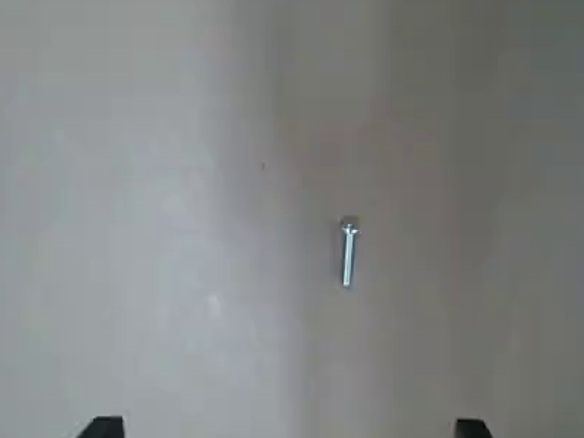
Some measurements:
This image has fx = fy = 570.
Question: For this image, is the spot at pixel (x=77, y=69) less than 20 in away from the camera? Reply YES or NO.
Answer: YES

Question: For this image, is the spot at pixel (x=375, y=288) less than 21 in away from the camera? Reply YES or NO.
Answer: YES

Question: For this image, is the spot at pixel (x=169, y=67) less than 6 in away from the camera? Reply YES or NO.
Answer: NO

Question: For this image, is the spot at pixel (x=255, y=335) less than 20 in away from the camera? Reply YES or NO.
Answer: YES

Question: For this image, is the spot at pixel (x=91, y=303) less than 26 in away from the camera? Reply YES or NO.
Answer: YES

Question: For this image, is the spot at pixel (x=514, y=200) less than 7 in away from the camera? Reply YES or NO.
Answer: NO

